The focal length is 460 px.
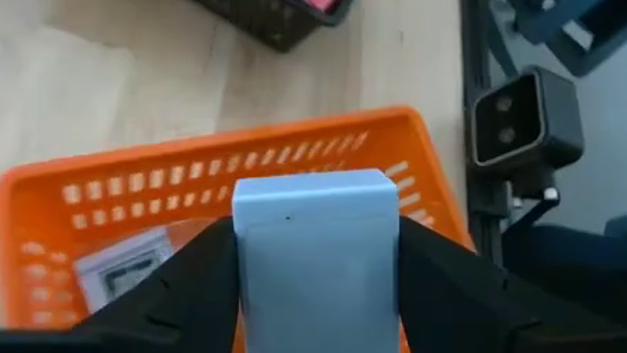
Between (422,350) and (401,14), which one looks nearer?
(422,350)

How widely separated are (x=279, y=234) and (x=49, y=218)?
10.1 cm

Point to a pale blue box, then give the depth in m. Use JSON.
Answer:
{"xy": [315, 265], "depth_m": 0.096}

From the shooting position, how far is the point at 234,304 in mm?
89

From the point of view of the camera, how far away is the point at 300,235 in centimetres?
9.4

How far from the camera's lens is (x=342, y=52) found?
0.26 meters

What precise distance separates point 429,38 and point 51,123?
0.22 meters

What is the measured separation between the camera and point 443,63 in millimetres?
287

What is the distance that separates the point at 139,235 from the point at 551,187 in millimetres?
191

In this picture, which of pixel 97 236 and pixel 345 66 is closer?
pixel 97 236

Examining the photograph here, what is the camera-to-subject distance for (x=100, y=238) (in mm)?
175

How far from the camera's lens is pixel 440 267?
81mm

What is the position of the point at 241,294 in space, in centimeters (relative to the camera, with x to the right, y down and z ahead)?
(-1.5, 2.5, 9.6)

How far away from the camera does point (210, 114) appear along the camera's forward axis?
21.6 centimetres

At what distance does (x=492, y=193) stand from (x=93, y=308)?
20.5 centimetres

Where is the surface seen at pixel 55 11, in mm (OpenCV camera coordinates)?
(-123, -78, 203)

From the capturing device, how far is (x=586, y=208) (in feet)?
4.43

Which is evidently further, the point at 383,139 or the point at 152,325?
the point at 383,139

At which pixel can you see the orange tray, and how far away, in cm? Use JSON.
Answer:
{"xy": [35, 197], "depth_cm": 13.7}
